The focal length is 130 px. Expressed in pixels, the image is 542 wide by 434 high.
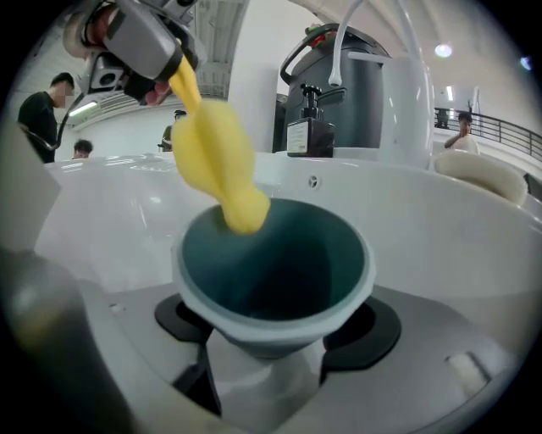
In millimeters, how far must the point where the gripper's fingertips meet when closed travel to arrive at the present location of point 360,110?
445

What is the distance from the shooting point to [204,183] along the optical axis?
0.211 ft

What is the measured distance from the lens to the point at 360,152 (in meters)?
0.188

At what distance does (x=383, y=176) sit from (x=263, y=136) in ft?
2.137

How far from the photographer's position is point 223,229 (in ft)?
0.232

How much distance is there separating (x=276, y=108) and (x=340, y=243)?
783 mm

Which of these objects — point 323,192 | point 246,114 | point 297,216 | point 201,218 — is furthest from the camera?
point 246,114

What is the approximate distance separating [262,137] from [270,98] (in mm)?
223

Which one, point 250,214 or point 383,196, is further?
point 383,196

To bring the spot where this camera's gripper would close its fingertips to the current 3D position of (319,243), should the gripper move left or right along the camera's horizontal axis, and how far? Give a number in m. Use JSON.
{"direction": "right", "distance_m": 0.038}

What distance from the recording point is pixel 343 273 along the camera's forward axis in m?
0.061

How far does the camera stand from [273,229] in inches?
3.66

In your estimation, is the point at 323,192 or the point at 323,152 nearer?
the point at 323,192

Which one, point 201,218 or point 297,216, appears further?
point 297,216

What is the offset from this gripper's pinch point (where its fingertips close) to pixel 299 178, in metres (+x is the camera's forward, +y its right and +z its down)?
(0.099, 0.050, -0.109)

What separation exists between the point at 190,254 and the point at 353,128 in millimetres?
437

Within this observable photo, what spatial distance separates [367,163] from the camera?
0.106m

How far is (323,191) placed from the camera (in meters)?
0.160

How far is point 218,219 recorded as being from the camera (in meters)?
0.068

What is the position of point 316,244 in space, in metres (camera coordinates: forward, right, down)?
(0.082, 0.029, 0.022)

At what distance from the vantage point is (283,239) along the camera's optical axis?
0.306 ft

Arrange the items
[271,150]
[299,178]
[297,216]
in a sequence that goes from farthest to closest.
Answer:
[271,150] > [299,178] > [297,216]

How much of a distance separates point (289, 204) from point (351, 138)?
35.9cm

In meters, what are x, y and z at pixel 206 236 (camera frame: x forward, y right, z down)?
(0.063, -0.036, 0.013)

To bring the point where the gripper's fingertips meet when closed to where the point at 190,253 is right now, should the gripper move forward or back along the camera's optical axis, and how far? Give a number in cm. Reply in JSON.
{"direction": "back", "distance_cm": 5.4}

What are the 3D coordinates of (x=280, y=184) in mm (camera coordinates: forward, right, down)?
(257, 15, -57)
